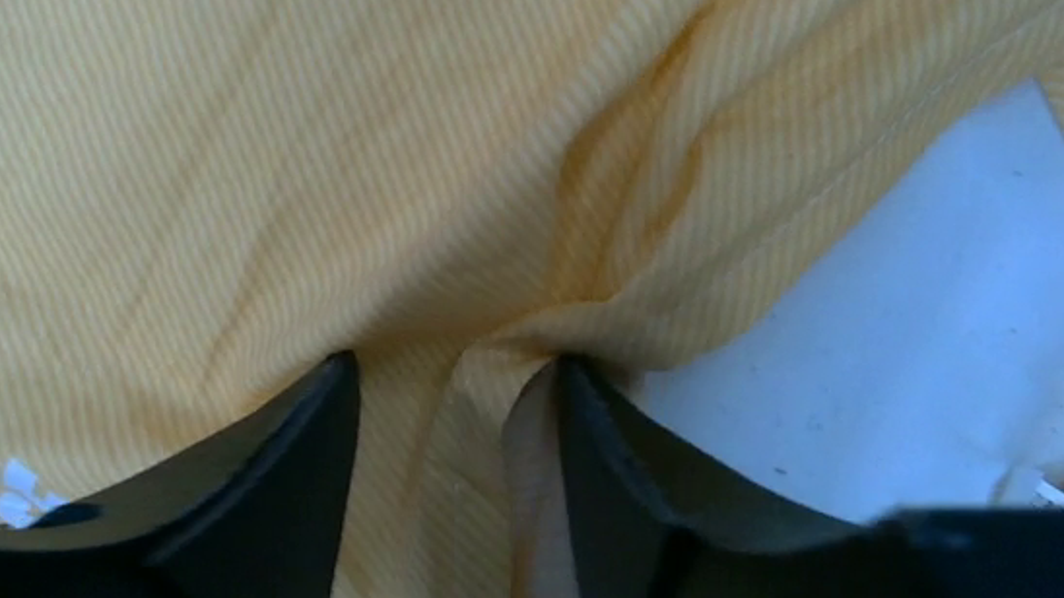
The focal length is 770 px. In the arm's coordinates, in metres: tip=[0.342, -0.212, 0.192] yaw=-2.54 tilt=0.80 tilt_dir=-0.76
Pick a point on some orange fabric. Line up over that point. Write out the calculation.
Orange fabric: pixel (451, 98)
Spot straight below the gripper: (457, 374)
Gap right in the image ~ 0.002 m
Gap up in the image ~ 0.052 m
Image right, in the arm's axes = (cos(yaw), sin(yaw)) = (cos(-2.54), sin(-2.54)) = (-0.824, -0.566)
Image up, in the arm's axes = (-sin(yaw), cos(yaw)) = (0.566, -0.824)
Move = gap right * image right + gap up * image up = 0.002 * (-0.824, -0.566) + 0.052 * (0.566, -0.824) = (0.028, -0.044) m
Goal = tip + move = (0.342, -0.212) + (0.028, -0.044) = (0.370, -0.256) m
Length of the move = sqrt(0.028**2 + (-0.044)**2) = 0.052 m
Lined up before the move (within 0.02 m)? 0.052 >= 0.02, so no
